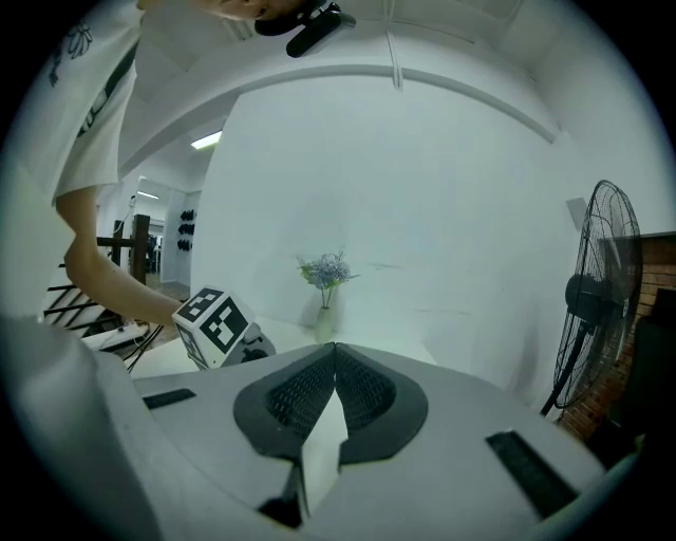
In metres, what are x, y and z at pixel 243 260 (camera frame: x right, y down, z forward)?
(-0.421, -0.032, 0.645)

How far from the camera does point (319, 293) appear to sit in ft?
2.009

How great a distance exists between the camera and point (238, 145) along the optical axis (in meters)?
0.671

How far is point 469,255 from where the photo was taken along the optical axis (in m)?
0.552

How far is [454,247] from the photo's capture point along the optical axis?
560 millimetres

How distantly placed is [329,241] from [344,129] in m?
0.546

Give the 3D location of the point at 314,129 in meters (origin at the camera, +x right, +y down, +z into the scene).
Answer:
(-0.117, -0.665, 0.623)

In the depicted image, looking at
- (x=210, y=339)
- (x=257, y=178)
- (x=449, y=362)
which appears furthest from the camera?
(x=257, y=178)

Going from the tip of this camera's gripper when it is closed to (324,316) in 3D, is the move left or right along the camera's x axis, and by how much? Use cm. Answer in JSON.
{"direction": "left", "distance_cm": 3.9}

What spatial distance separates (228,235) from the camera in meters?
0.660

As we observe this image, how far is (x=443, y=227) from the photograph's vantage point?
56.5cm

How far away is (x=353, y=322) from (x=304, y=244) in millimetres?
362

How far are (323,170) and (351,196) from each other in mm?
170

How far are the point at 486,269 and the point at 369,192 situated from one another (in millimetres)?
600

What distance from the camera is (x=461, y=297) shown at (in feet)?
1.826

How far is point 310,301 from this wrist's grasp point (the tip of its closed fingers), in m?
0.525

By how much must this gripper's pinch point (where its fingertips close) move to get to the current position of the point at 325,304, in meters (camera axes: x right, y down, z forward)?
(-0.043, 0.091, 0.500)

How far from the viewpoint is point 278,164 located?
2.096 feet

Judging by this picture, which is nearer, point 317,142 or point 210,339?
point 210,339

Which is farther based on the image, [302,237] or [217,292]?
[302,237]

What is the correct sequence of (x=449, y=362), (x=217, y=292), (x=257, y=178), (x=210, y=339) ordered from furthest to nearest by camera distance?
(x=257, y=178) > (x=449, y=362) > (x=217, y=292) > (x=210, y=339)

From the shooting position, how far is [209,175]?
689mm

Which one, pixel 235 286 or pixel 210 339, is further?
pixel 235 286

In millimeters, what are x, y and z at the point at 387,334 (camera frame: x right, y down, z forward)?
(191, 264, 590)

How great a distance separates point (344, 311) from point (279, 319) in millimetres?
276

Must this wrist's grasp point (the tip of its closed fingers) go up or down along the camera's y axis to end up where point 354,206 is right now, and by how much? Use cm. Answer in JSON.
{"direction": "up", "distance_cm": 29.3}

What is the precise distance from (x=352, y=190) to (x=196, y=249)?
2.756 ft
